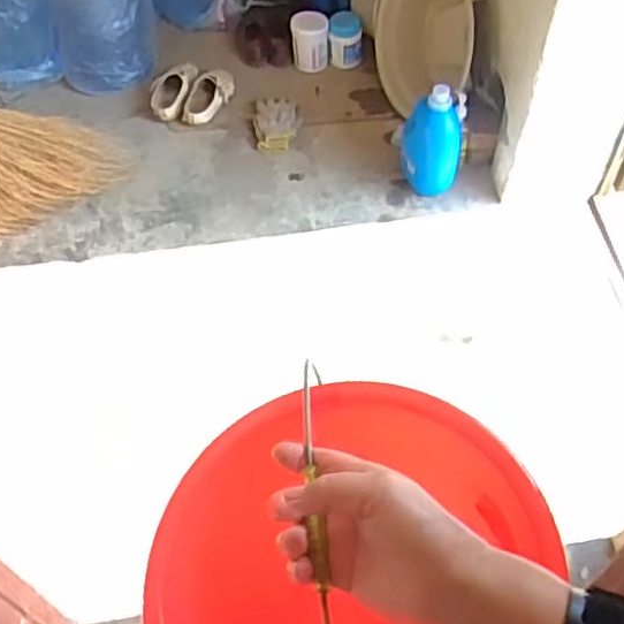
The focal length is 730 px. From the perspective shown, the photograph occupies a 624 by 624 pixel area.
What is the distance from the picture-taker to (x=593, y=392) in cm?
150.4

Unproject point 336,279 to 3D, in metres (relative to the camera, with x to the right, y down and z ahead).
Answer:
(0.058, -0.076, 1.694)

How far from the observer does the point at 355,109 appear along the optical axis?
2039 mm

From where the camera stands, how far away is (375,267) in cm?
169.9

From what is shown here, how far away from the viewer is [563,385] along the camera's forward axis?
1.531m

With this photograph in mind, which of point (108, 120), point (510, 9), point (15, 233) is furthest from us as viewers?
point (108, 120)

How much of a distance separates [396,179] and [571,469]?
0.875 meters

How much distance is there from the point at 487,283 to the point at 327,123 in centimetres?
66.1

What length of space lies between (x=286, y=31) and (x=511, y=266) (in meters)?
0.974

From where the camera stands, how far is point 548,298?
1673 millimetres

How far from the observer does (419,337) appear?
64.26 inches

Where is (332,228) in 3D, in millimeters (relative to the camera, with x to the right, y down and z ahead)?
(50, -205, 1794)

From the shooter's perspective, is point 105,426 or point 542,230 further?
point 542,230

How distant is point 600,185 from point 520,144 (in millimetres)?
260

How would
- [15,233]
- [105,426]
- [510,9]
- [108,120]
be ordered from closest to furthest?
[105,426], [510,9], [15,233], [108,120]

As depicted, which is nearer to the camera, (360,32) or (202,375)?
(202,375)

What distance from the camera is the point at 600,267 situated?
67.23 inches

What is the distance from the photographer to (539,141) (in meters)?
1.674

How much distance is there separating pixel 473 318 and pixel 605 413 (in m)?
0.341

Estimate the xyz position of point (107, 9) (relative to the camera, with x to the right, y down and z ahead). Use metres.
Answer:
(-0.533, -0.788, 1.905)

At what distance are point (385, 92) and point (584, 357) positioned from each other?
96.4 centimetres

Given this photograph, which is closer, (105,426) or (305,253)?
(105,426)

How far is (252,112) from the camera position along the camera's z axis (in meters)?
2.010
